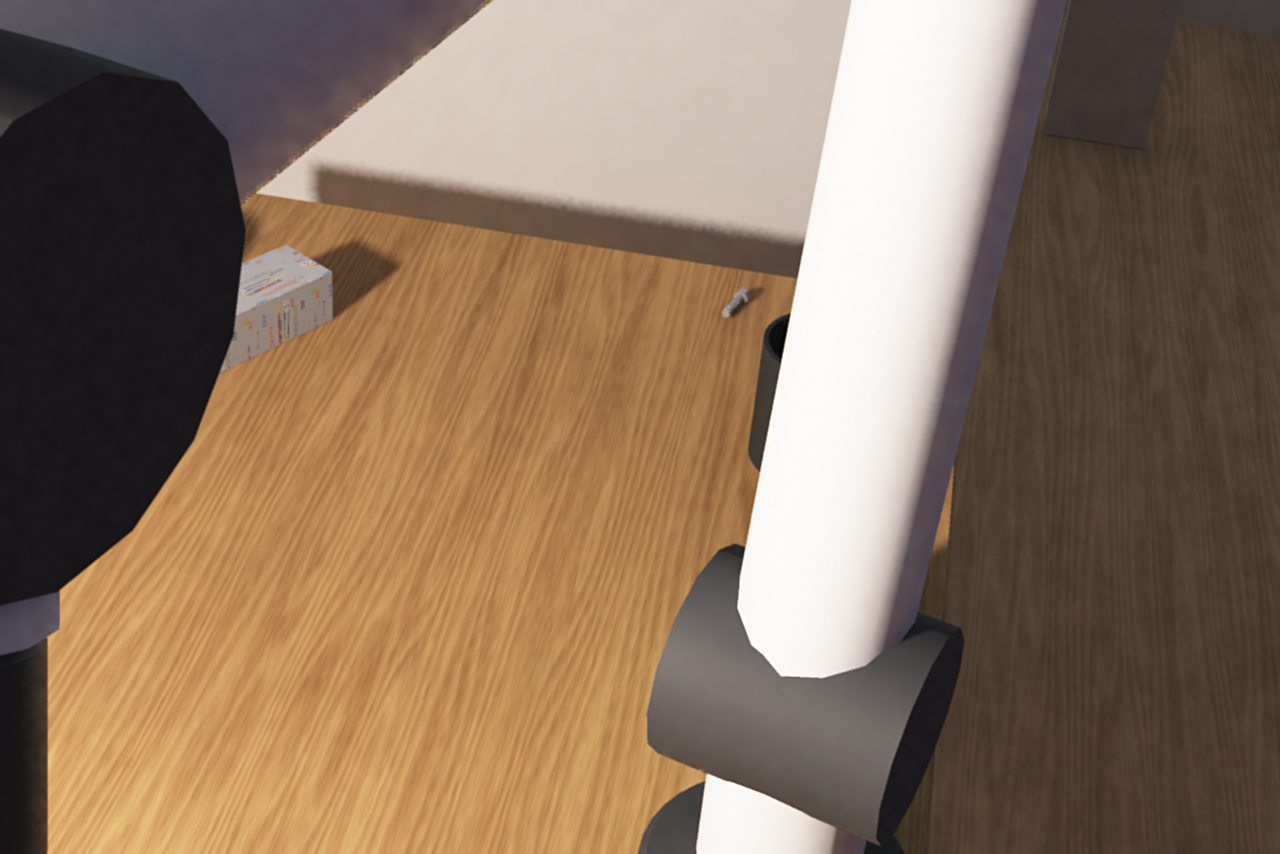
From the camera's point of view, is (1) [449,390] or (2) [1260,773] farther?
(2) [1260,773]

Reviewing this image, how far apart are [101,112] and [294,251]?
3.393 feet

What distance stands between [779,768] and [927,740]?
0.08m

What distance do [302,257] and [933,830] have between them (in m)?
0.87

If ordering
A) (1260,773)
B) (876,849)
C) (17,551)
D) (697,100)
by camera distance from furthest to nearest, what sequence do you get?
(1260,773), (697,100), (876,849), (17,551)

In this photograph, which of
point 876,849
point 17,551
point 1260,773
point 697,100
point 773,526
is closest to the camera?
point 17,551

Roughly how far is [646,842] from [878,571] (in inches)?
8.58

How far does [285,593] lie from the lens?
3.775 feet

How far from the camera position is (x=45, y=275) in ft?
1.15

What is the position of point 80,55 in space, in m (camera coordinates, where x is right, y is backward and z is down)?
(-0.098, -0.364, -0.065)

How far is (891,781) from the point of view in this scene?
85.6 centimetres

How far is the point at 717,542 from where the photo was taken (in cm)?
122.0

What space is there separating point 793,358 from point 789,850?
232 mm

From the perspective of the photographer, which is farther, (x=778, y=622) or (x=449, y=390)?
(x=449, y=390)

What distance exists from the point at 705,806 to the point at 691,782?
0.12 meters

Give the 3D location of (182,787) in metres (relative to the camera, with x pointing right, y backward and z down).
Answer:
(-0.226, -1.025, 0.178)

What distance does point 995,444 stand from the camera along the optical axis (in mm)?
2409

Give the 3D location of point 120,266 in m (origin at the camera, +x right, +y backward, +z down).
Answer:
(-0.092, -0.369, -0.029)

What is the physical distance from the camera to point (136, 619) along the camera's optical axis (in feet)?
3.69

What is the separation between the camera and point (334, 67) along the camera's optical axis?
1.372 ft

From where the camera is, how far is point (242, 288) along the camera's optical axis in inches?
52.38

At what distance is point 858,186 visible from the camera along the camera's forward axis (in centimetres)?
76.4
